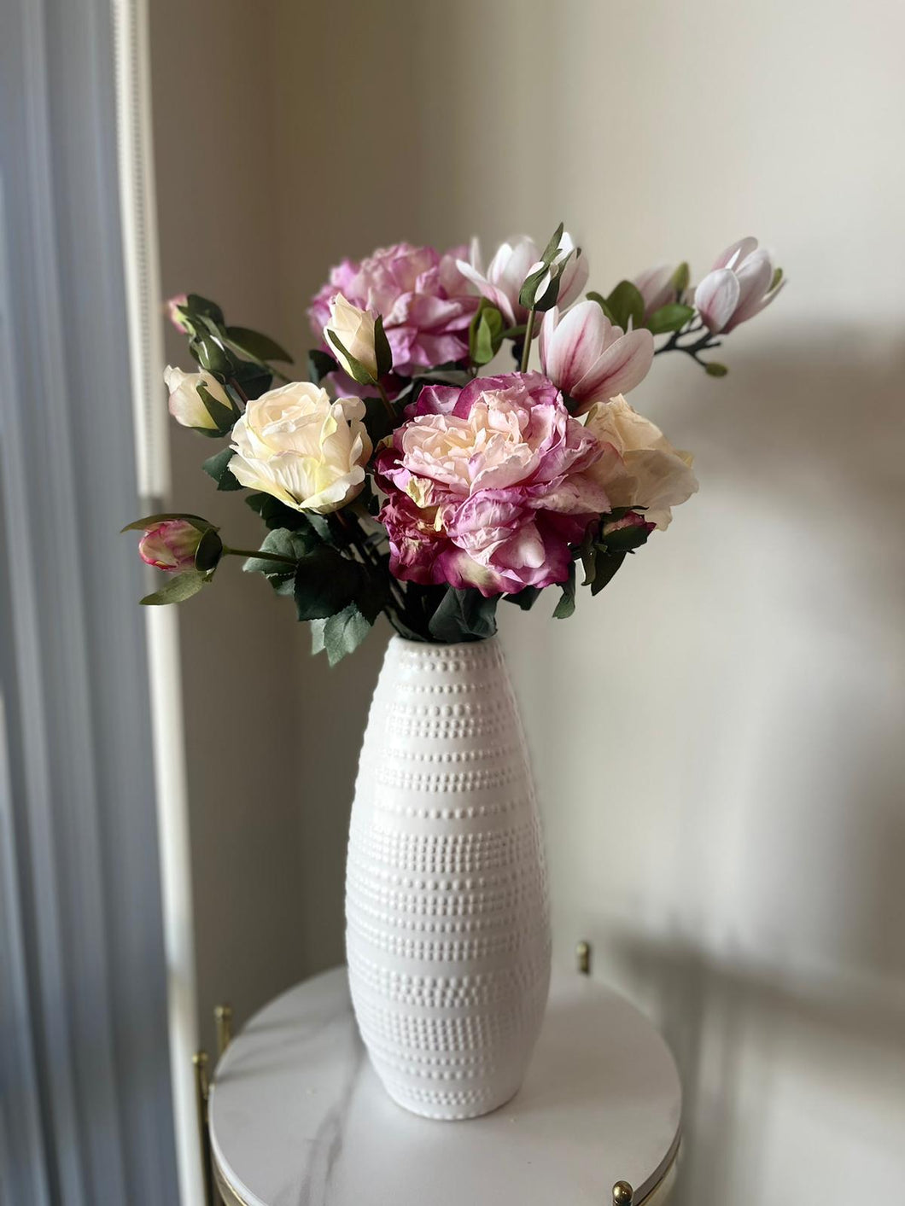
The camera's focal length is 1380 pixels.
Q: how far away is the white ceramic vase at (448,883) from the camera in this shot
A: 971 mm
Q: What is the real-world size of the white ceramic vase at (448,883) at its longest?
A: 336 mm
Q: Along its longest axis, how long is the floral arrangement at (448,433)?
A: 447 mm
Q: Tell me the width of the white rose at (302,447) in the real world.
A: 86 mm
